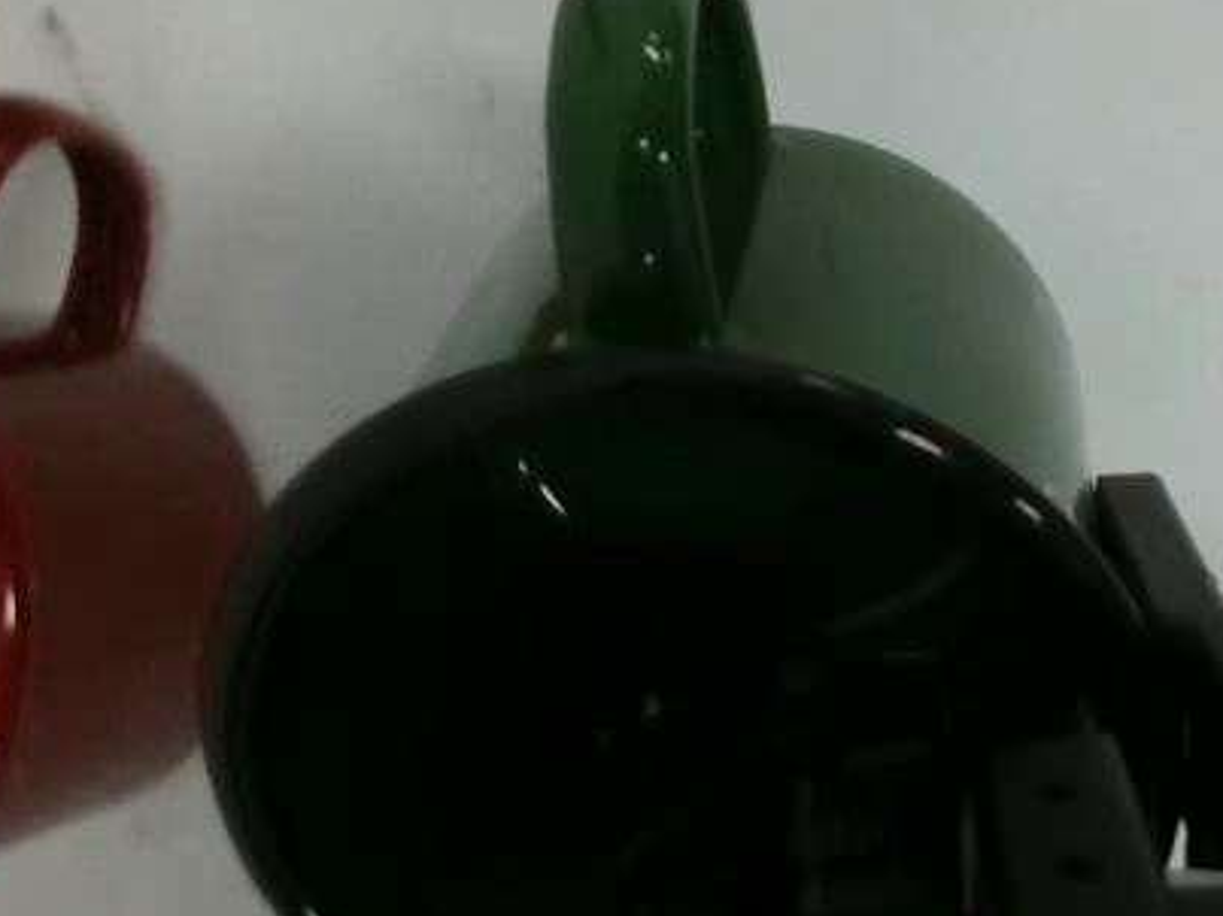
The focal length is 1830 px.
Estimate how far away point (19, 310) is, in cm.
29.8
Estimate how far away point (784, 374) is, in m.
0.144
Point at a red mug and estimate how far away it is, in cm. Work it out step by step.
Position in the image: (34, 505)
Opposite edges: (37, 104), (37, 826)
Apparent size = 826 - 104 = 722 px
Real size ≈ 9.8 cm
Depth = focal length · real size / apparent size = 1830 · 9.8 / 722 = 24.8 cm
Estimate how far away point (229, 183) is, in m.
0.298
